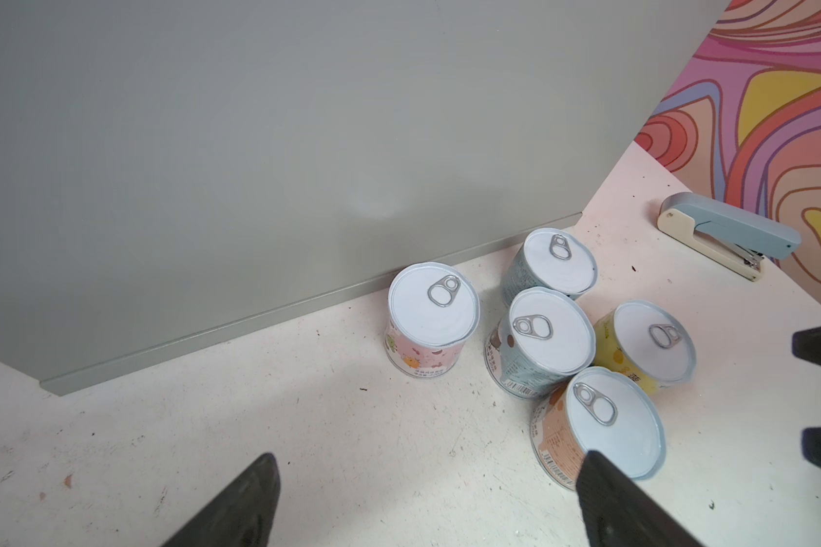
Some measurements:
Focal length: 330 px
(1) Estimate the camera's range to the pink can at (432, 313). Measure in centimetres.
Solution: 25.7 cm
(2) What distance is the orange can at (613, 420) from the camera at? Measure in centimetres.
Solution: 23.5 cm
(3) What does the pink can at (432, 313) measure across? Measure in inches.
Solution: 2.8 in
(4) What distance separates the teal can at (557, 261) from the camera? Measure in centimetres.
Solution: 31.3 cm
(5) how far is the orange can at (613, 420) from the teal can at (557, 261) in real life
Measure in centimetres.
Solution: 13.8 cm
